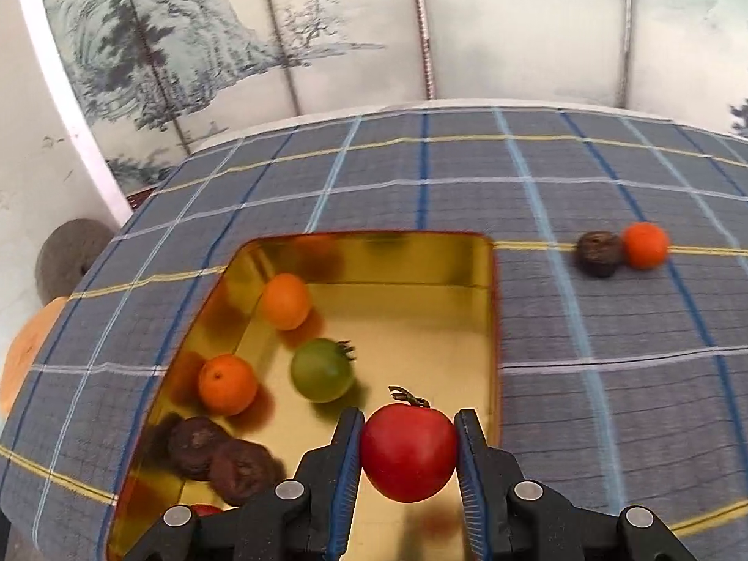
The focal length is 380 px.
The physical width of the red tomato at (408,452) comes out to 2.9 centimeters.
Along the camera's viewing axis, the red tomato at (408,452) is 9.6 centimeters out.
